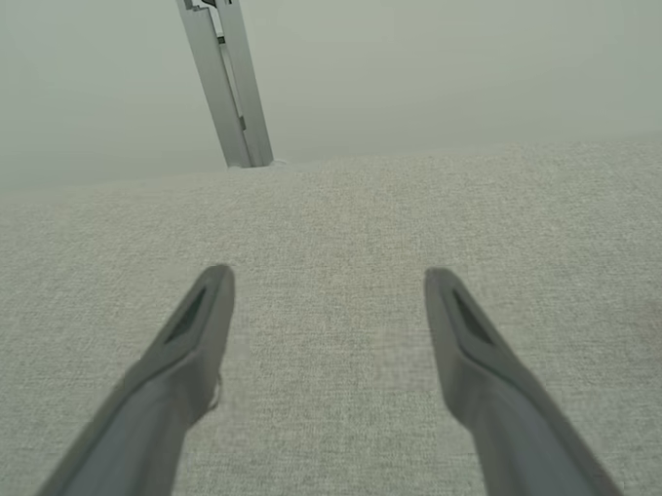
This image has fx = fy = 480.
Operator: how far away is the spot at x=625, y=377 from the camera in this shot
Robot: 20.4 cm
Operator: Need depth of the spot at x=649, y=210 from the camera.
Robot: 29.6 cm
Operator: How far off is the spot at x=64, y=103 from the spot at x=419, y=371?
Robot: 71.3 cm
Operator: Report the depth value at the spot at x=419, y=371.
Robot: 21.8 cm
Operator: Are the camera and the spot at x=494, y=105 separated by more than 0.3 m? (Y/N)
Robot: Y
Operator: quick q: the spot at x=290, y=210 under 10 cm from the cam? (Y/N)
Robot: N
